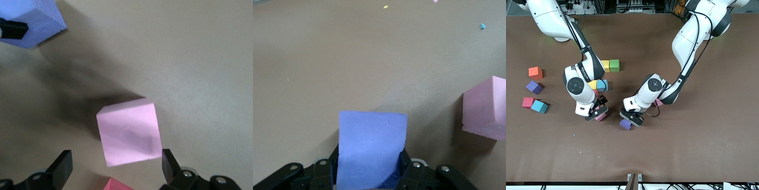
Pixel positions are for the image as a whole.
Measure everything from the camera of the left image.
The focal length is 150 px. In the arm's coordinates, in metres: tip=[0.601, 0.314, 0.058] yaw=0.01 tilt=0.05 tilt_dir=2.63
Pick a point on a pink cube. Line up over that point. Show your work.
Pink cube: pixel (128, 130)
Where the gripper would land: (117, 149)
Error right in the image ~ 0.012 m
Error up in the image ~ 0.022 m
Image right, in the arm's axes = (cos(yaw), sin(yaw)) = (cos(0.01), sin(0.01)) = (1.000, 0.010)
Image up, in the arm's axes = (-sin(yaw), cos(yaw)) = (-0.010, 1.000)
Move = error right * image right + error up * image up = 0.012 * (1.000, 0.010) + 0.022 * (-0.010, 1.000) = (0.012, 0.022) m
New position = tip + move = (0.601, 0.314) + (0.012, 0.022) = (0.613, 0.336) m
Distance to move = sqrt(0.012**2 + 0.022**2) = 0.025 m
Lined up to begin with (within 0.02 m)? 0.025 >= 0.02, so no
